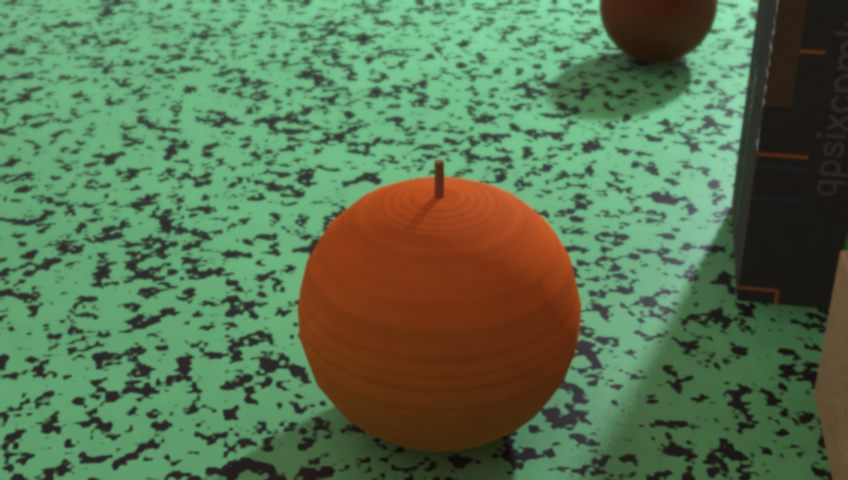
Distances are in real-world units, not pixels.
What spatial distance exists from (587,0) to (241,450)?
42.4 cm

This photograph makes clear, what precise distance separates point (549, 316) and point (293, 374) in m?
0.098

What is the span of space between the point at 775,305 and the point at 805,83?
0.259ft

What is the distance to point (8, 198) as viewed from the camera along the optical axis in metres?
0.477

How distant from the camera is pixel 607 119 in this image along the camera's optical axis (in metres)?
0.541

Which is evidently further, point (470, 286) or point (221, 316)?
point (221, 316)

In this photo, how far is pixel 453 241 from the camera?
0.304 m

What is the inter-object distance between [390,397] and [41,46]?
39.8 centimetres

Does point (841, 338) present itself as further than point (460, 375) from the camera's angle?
Yes

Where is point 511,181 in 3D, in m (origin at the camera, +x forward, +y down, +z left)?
(0.487, -0.023, -0.035)

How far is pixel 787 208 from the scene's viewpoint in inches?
15.25

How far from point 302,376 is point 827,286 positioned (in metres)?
0.173

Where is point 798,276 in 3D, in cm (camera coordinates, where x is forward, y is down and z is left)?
(39.8, 1.2, -12.3)

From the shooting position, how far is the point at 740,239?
0.412 meters

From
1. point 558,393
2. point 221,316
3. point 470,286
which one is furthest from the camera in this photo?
point 221,316

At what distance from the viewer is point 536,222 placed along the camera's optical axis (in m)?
0.322

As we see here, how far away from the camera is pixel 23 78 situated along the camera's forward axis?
1.929 ft

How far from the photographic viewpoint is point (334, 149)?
515 mm

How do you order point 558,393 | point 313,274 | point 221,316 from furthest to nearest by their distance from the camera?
point 221,316
point 558,393
point 313,274

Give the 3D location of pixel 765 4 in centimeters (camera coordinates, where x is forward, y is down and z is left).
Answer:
(39.8, -7.7, -11.2)

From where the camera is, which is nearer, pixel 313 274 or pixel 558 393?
pixel 313 274

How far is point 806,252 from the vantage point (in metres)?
0.394
